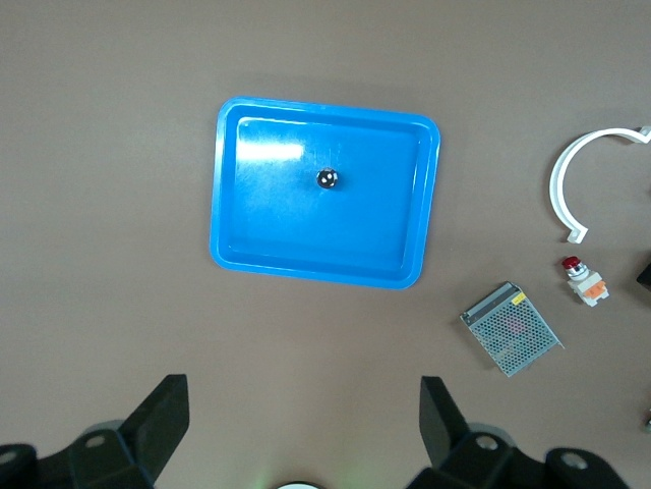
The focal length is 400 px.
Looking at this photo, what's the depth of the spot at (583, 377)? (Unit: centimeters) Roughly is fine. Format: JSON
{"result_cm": 66}
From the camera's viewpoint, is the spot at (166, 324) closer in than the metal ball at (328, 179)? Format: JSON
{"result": false}
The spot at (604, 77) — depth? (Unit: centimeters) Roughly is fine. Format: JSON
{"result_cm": 59}
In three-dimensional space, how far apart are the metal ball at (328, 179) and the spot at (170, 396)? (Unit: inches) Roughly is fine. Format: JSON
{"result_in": 19}
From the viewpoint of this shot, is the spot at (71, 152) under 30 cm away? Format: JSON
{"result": false}
